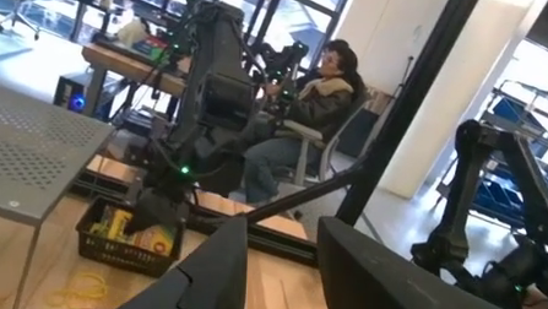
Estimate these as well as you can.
Q: Along the viewing direction, how far away is pixel x=85, y=16?
A: About 4.07 m.
Q: Is pixel x=44, y=291 or pixel x=367, y=39 the nearer one?
A: Pixel x=44, y=291.
Q: For this image, is pixel x=509, y=108 less than 8 m away from the camera? (yes/no)
A: Yes.
Q: please estimate depth for pixel x=209, y=305
A: About 0.06 m.
Q: Which of pixel x=21, y=26 and pixel x=399, y=104 is the camera farther from?
A: Pixel x=21, y=26.
